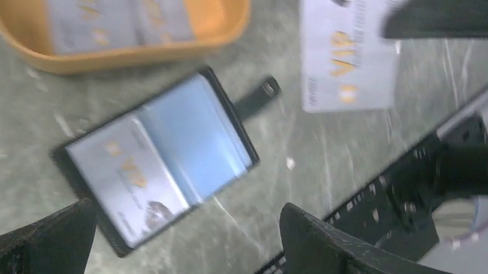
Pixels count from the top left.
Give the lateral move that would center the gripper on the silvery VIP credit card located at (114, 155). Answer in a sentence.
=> Lining my fingers up with the silvery VIP credit card located at (114, 155) takes a sideways move of 6.3 centimetres to the left.
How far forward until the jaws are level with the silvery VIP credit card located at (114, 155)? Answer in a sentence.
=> The remaining forward travel before the fingers are even with the silvery VIP credit card located at (114, 155) is 8.9 centimetres.
